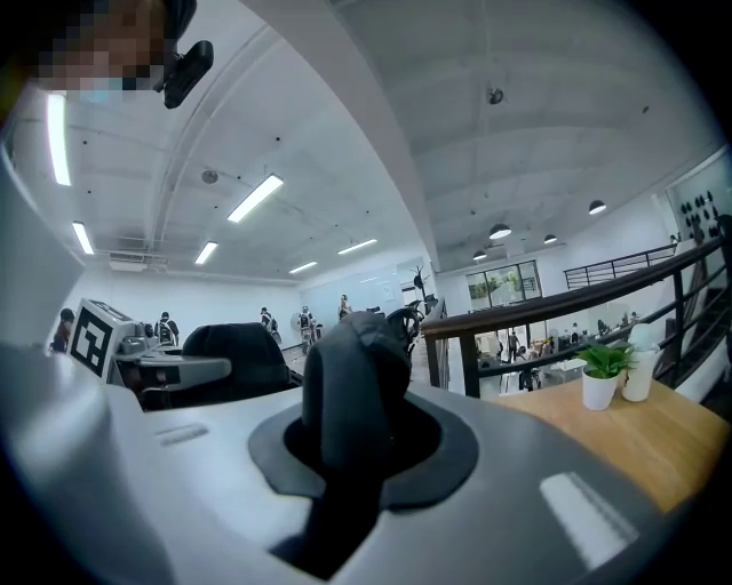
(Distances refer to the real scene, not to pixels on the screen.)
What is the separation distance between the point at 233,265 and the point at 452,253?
828.0 centimetres

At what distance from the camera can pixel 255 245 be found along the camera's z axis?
479.3 cm

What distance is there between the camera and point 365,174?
123.41 inches

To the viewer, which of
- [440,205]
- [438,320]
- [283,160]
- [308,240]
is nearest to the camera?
[438,320]

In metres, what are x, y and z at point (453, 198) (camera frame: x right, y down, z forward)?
(2.394, -2.526, 4.071)

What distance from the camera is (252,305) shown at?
532.7cm

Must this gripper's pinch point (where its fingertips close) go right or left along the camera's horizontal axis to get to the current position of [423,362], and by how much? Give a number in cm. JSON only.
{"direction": "right", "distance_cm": 113.0}

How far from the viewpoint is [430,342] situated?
67.0 cm

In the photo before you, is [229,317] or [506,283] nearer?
[229,317]

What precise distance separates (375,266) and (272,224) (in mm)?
3347

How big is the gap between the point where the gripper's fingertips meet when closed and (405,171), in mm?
1653

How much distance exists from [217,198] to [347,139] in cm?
276.7

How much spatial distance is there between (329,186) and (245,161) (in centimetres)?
172.2

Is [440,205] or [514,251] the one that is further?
[514,251]

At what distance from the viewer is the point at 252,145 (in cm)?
186.8

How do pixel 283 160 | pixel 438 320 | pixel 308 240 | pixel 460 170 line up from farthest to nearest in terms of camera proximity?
pixel 308 240, pixel 460 170, pixel 283 160, pixel 438 320

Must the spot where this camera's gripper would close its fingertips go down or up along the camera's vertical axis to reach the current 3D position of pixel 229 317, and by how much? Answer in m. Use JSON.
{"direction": "down", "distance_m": 0.783}

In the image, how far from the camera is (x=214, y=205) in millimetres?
2731

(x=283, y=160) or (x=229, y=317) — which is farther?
(x=229, y=317)

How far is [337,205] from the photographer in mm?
3991

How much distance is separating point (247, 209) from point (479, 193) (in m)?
5.390

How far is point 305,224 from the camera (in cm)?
451.8

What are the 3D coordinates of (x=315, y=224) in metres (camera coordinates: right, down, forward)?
(-1.426, -1.883, 4.608)

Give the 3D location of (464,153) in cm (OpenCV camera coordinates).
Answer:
(200.3, -276.9, 264.3)

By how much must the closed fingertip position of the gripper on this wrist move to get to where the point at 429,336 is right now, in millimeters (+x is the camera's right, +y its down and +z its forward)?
(268, 134, 561)

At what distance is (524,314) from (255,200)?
9.791 ft

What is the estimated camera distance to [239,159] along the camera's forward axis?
6.581ft
